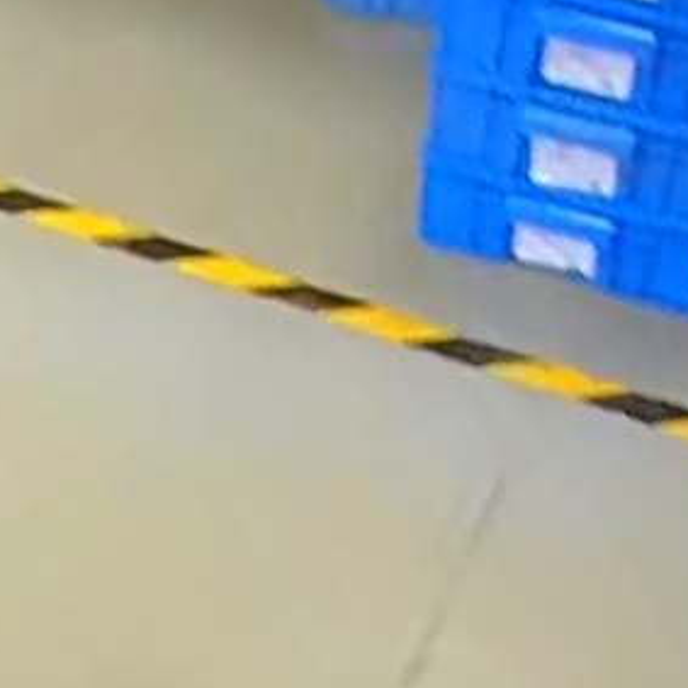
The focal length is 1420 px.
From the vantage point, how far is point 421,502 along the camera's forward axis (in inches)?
50.03

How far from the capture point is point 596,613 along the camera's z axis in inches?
49.37

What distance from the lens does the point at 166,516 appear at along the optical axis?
3.327 feet

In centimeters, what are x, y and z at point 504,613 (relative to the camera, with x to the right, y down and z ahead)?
(14.1, 23.4, 126.3)

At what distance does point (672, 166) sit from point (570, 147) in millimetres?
94

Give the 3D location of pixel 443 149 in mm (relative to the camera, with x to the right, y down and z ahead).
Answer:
(95, -186, 1341)

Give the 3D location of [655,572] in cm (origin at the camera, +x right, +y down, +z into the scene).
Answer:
(26.8, 19.6, 123.5)

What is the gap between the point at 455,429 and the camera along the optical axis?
1.261 metres

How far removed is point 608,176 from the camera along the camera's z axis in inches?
49.92

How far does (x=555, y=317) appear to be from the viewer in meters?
1.351

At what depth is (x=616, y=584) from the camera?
4.077ft

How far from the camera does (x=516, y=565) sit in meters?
1.260

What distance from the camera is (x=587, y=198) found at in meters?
1.296

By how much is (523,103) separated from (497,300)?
0.213 meters

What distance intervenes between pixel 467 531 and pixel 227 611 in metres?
0.323
